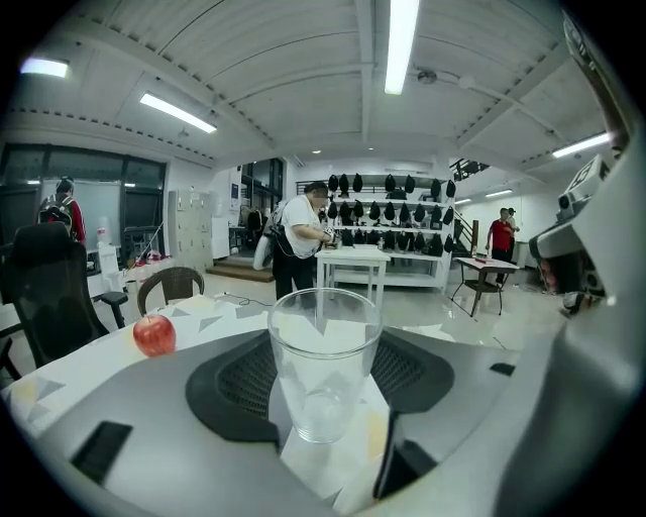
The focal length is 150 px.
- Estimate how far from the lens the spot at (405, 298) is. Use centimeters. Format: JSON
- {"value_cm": 206.3}
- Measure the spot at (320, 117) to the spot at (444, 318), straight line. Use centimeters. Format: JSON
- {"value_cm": 349.9}
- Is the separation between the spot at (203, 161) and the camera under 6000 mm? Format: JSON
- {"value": true}
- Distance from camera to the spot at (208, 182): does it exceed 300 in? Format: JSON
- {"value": false}
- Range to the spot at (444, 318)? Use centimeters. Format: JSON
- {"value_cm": 147.7}
